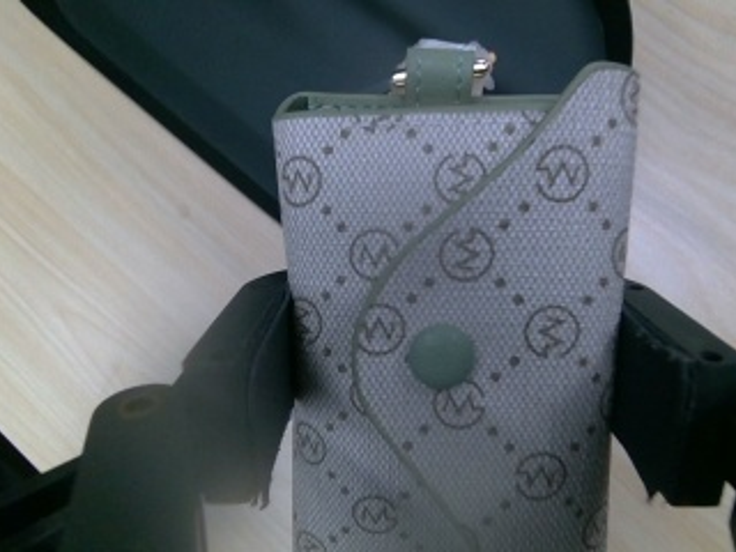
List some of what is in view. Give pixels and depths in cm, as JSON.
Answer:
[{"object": "round snap button", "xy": [438, 355], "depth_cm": 7.7}, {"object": "grey patterned key pouch", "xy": [461, 231], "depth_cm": 7.4}]

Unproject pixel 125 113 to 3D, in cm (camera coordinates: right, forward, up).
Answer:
(-11.5, 24.3, 7.7)

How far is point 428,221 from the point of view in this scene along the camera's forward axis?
7.5 centimetres

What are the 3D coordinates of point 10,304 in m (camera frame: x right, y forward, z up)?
(-0.180, 0.261, -0.014)

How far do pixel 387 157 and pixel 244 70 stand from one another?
0.177m

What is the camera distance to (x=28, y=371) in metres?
0.259

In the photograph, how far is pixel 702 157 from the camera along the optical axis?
0.597 feet

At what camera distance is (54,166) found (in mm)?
253

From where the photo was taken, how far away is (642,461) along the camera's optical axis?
7.6cm

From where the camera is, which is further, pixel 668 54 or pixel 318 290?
pixel 668 54

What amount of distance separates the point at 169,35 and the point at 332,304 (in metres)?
0.210

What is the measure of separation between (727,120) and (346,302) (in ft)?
0.596

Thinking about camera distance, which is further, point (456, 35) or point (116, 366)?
point (116, 366)

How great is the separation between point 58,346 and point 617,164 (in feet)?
0.880

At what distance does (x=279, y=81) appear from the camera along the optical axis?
0.221 metres

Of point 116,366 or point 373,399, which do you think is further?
point 116,366

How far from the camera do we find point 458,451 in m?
0.080

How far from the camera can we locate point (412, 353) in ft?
0.256
